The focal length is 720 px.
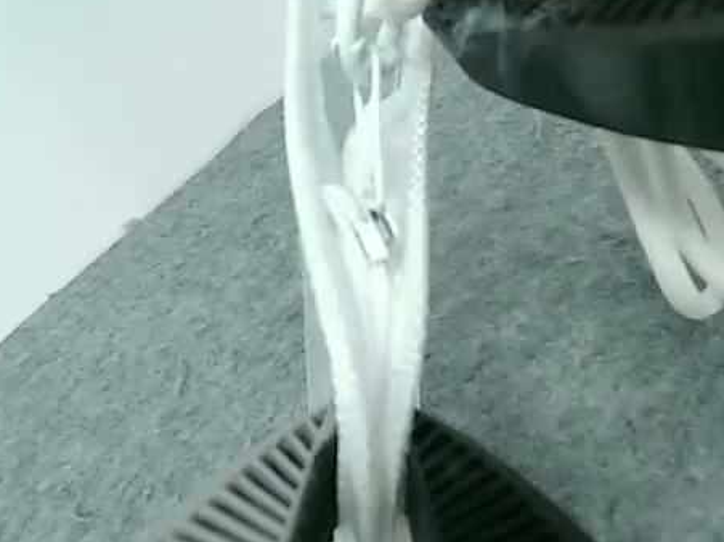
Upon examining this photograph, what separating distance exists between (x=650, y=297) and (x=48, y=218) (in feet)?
1.146

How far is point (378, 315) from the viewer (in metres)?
0.122

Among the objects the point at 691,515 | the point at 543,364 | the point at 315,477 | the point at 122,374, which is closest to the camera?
the point at 315,477

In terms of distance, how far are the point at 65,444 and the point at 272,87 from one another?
279 mm

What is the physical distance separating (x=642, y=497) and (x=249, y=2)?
1.297 ft

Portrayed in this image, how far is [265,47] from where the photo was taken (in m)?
0.501

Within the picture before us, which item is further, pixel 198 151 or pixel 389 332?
pixel 198 151

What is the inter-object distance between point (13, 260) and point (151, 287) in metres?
0.114

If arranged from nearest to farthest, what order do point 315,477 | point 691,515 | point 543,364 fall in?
point 315,477 < point 691,515 < point 543,364

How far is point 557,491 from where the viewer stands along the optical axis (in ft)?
0.778

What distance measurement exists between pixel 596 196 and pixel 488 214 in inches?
1.84

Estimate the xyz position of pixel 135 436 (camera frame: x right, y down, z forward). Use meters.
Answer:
(-0.098, 0.073, 0.323)

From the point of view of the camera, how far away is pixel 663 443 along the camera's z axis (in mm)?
232

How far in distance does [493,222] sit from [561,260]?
3.8 cm

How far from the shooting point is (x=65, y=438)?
0.339 metres

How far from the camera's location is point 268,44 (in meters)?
0.499

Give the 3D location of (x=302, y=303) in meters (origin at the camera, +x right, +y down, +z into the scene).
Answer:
(-0.027, 0.015, 0.331)

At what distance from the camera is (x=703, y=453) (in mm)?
226

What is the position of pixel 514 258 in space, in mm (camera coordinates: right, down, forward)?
(64, -5, 300)

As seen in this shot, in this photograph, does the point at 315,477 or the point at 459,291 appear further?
the point at 459,291

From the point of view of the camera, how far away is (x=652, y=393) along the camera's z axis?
244 millimetres

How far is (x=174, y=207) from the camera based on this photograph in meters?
0.409

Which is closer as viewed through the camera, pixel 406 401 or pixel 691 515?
pixel 406 401
